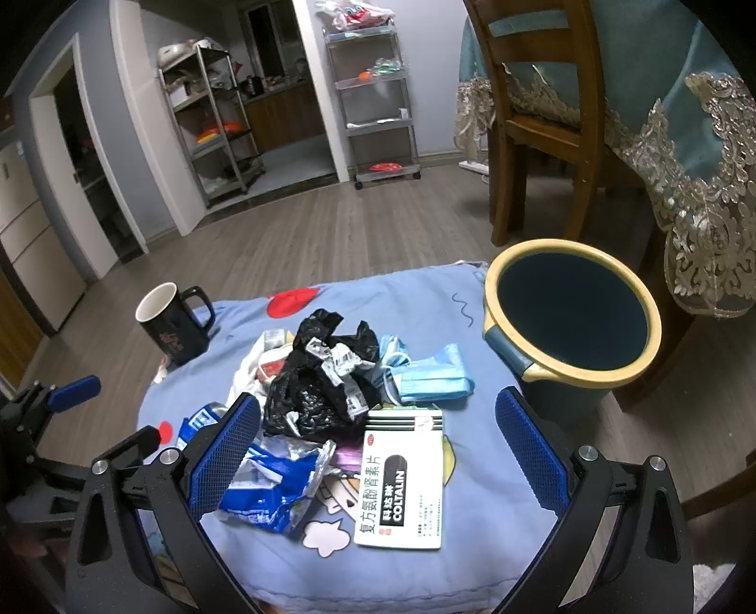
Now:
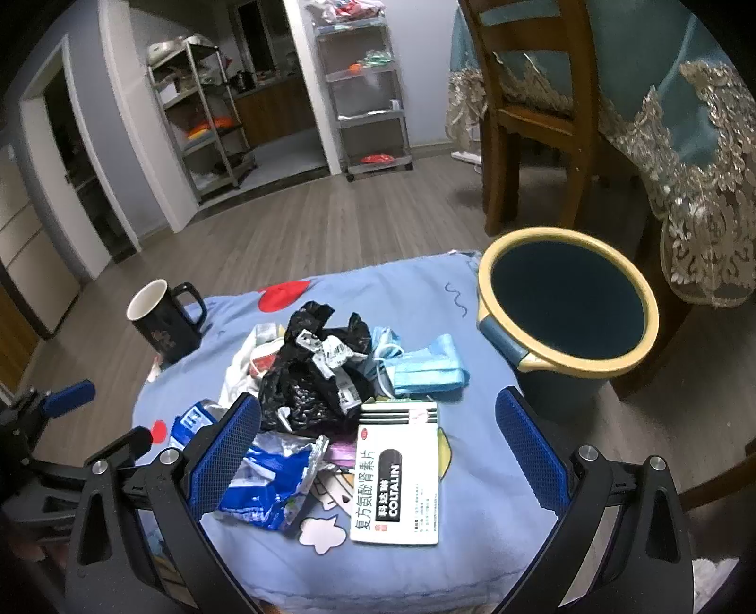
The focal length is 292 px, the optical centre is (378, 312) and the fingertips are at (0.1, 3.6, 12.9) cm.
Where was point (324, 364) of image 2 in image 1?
[333, 372]
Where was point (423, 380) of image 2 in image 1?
[429, 389]
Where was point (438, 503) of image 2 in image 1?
[442, 509]
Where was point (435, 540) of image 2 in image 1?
[438, 544]
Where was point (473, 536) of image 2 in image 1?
[475, 542]
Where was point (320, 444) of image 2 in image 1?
[327, 449]
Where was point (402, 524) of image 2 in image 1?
[406, 528]
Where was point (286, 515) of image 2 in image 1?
[292, 518]
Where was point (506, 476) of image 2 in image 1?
[509, 483]
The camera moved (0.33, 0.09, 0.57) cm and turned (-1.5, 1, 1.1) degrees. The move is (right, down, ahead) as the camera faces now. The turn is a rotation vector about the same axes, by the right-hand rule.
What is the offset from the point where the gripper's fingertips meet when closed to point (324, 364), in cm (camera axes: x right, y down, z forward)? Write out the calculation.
Same point in image 1: (333, 372)
Lens distortion: small
Corrected for the turn = (333, 372) rotated by (1.5, -1, -1.1) degrees = (329, 365)
Shift in x = 329 - 324 = 5 px, too small to triangulate
Estimated depth ≈ 20.9 cm
Right of the camera ≈ -4.0 cm
Down from the camera ≈ 3.9 cm
Offset = (right, down, depth) - fingertips = (-4.0, 3.9, 20.9) - (0.1, 3.6, 12.9) = (-4.1, 0.3, 8.0) cm
Would the fingertips close on that exact spot? no
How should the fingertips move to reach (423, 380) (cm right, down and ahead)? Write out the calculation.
Same point in image 1: (429, 389)
Lens distortion: small
Corrected for the turn = (429, 389) rotated by (1.5, -1, -1.1) degrees = (425, 380)
Shift in x = 425 - 423 = 2 px, too small to triangulate
Estimated depth ≈ 25.7 cm
Right of the camera ≈ 4.1 cm
Down from the camera ≈ 6.2 cm
Offset = (right, down, depth) - fingertips = (4.1, 6.2, 25.7) - (0.1, 3.6, 12.9) = (4.0, 2.6, 12.8) cm
Would the fingertips close on that exact spot? no
